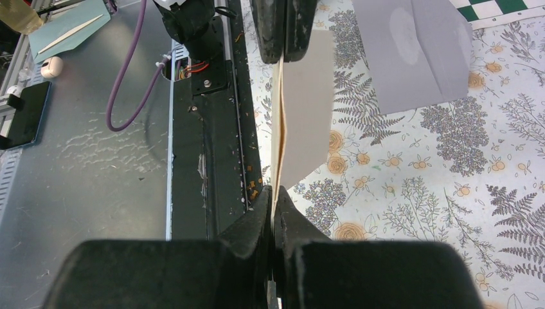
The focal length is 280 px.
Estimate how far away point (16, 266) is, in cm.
46.0
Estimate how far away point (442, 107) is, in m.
0.416
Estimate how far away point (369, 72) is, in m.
0.470
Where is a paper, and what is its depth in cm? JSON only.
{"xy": [415, 31], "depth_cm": 44.1}
